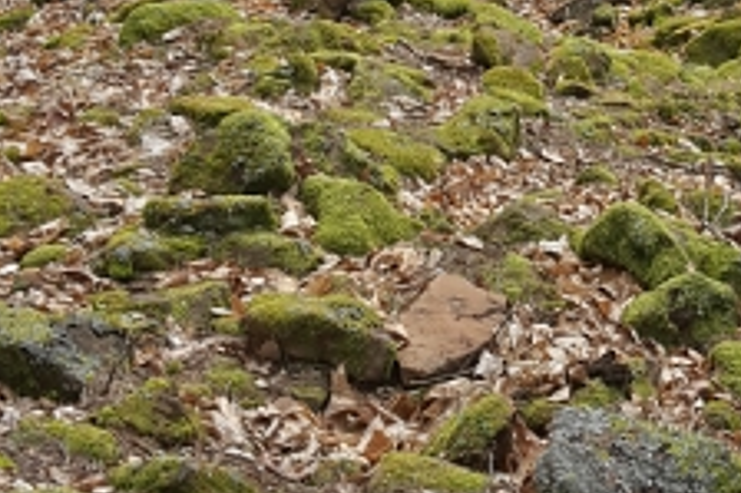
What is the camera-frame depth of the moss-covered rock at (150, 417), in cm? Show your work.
Edges: (101, 409), (199, 439)
True size across the view ≈ 31.8 cm
Size in the image = √((199 − 101)² + (439 − 409)²) = 102 px
Focal length ≈ 1400 px
Depth = focal length × true size / size in the image = 1400 × 31.8 / 102 = 436.5 cm
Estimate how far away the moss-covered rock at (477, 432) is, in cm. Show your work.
Edges: (430, 440), (513, 440)
True size across the view ≈ 27.0 cm
Size in the image = 513 − 430 = 83 px
Depth = focal length × true size / size in the image = 1400 × 27.0 / 83 = 455.4 cm
